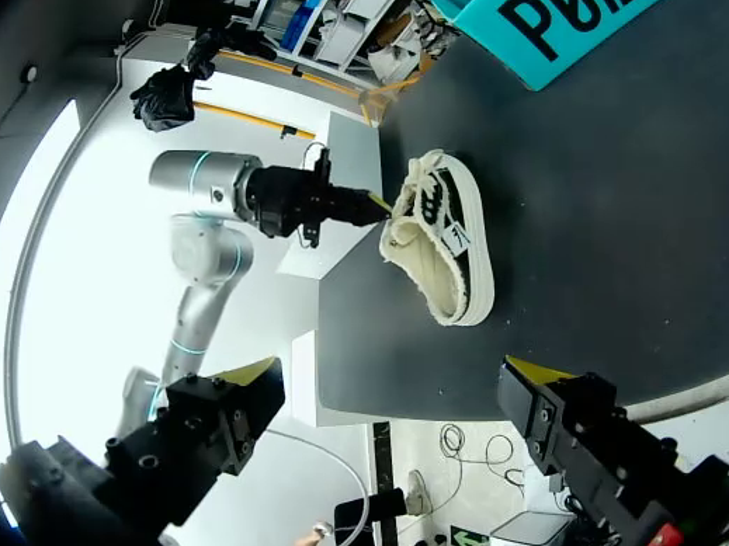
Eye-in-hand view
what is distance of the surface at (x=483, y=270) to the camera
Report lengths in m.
~0.306 m
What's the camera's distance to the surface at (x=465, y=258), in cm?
~31.6 cm
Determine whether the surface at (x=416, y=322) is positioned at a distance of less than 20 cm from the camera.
no
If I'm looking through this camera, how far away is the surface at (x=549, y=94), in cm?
~26.6 cm
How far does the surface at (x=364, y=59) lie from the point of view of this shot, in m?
~2.211 m
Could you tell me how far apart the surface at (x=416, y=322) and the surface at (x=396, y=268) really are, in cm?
~11.6 cm
